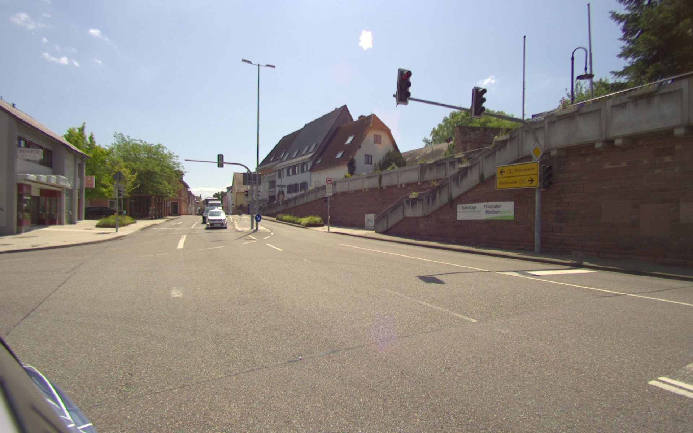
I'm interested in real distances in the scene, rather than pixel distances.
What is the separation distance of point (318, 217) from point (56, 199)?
2347 centimetres

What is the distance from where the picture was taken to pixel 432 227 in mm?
20985

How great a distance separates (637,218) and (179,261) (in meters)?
15.0

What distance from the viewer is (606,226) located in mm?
12594

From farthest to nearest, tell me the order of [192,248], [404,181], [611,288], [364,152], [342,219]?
1. [364,152]
2. [342,219]
3. [404,181]
4. [192,248]
5. [611,288]

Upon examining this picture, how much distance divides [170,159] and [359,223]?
3090 centimetres

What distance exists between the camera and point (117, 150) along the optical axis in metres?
46.5

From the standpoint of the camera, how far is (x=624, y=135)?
1157cm

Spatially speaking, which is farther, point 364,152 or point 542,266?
point 364,152

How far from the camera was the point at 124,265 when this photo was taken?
10.9 m

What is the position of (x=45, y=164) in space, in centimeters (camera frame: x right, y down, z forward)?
(-2216, -368, 2700)

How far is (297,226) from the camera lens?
38569 mm

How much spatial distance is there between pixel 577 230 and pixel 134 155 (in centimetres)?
4852

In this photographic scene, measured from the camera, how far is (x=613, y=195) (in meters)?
12.4

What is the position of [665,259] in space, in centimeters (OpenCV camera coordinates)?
(998, 133, 1110)

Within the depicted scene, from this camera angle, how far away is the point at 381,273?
902 centimetres

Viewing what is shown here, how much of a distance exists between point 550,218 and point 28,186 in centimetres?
2924

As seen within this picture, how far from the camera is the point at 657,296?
21.6 feet

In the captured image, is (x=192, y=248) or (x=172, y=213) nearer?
(x=192, y=248)

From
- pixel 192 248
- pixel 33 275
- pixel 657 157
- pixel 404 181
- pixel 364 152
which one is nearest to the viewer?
pixel 33 275

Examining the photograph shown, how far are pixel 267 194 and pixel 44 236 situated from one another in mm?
46412

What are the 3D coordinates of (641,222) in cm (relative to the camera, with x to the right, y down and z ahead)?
(974, 23, 1166)
